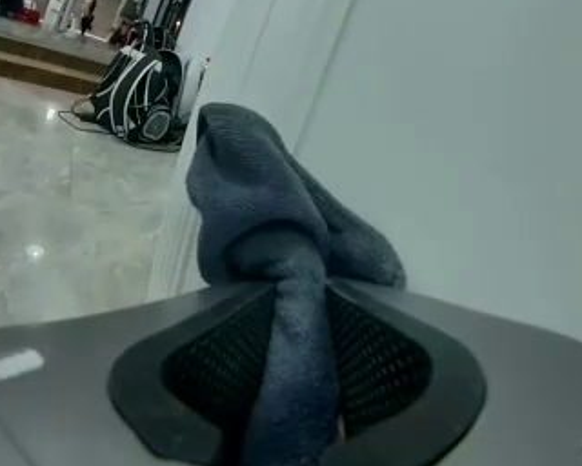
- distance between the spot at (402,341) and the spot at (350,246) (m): 0.04
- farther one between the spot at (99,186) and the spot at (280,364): spot at (99,186)
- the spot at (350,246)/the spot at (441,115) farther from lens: spot at (350,246)
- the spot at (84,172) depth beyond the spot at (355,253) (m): 0.56
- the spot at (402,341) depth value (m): 0.07
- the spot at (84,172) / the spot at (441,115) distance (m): 0.87
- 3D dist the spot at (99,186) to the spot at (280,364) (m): 0.75
